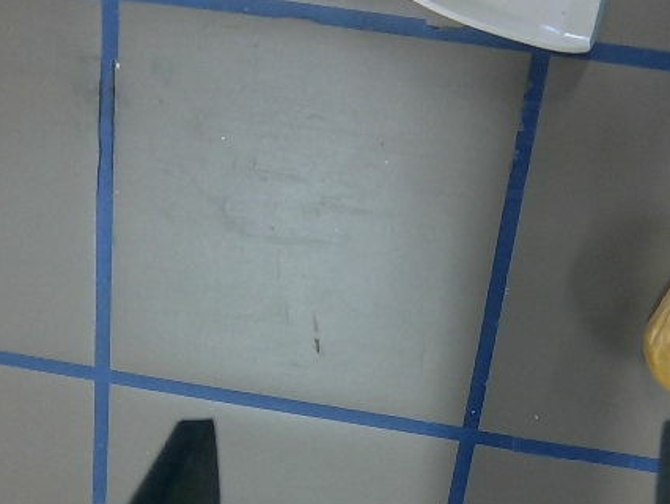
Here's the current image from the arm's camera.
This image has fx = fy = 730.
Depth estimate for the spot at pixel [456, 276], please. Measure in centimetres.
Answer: 42.4 centimetres from the camera.
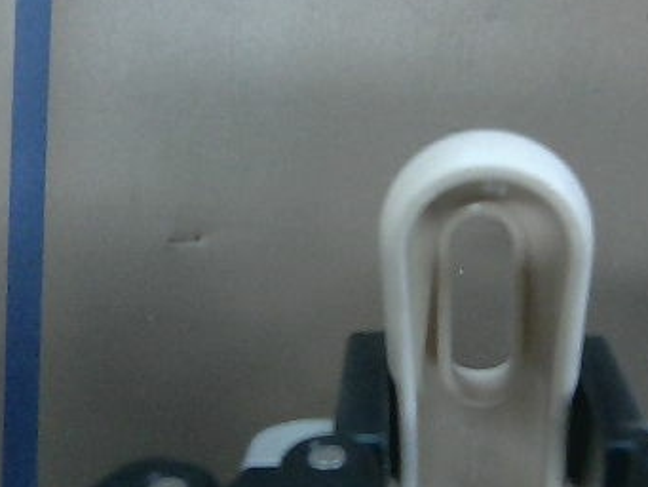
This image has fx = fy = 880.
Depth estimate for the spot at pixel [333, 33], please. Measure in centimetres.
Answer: 24.1 centimetres from the camera.
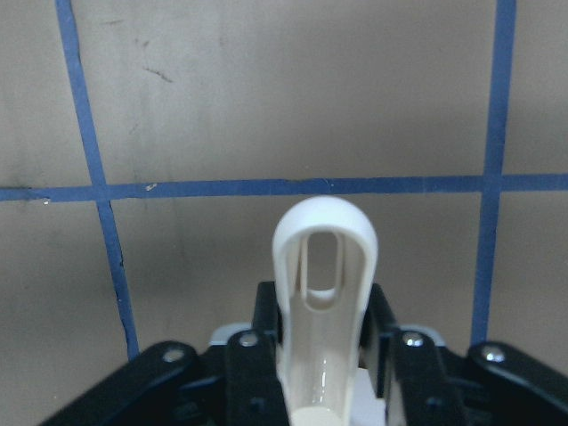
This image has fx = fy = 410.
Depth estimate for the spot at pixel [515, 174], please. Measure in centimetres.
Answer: 22.7 centimetres from the camera.
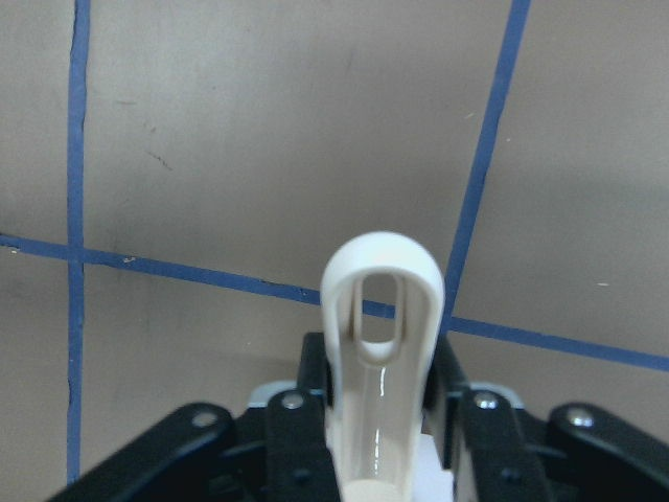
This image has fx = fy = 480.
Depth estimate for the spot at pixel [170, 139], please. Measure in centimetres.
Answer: 28.5 centimetres from the camera.
